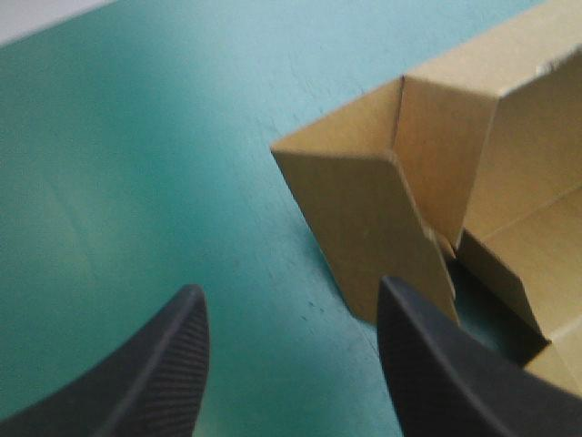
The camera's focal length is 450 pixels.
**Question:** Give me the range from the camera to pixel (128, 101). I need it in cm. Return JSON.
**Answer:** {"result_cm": 51}

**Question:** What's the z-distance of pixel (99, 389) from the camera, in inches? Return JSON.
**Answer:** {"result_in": 3}

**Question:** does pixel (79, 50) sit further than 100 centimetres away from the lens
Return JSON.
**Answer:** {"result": false}

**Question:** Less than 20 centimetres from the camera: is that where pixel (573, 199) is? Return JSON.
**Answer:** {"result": false}

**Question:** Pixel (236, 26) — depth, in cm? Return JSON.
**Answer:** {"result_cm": 53}

